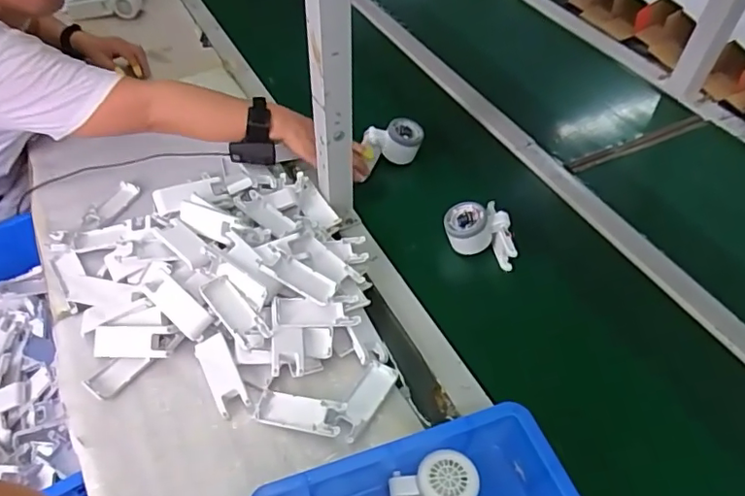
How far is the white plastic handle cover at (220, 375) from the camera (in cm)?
64.8
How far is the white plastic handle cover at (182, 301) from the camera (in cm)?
68.1
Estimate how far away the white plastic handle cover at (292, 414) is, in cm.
61.8
